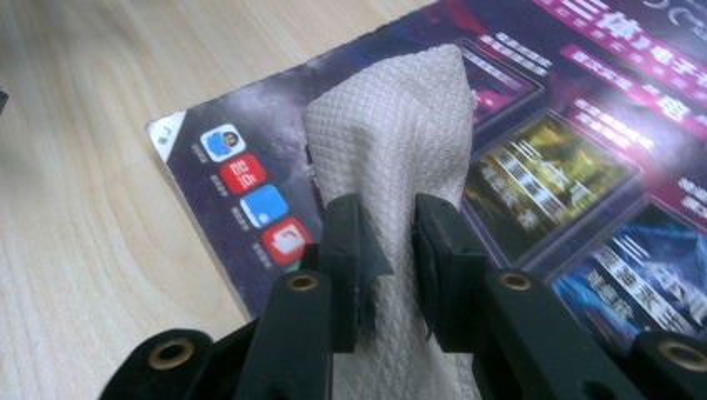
please estimate depth for the white quilted paper towel seen at (392, 132)
In this image, the depth of the white quilted paper towel seen at (392, 132) is roughly 8.5 centimetres.

Determine the distance from the white quilted paper towel seen at (392, 132) to point (532, 29).
The Euclidean distance from the white quilted paper towel seen at (392, 132) to point (532, 29) measures 12.5 centimetres.

point (417, 199) further from lens than point (25, 69)
No.

For this image, is point (681, 279) less than 7 centimetres away from the camera?
No.

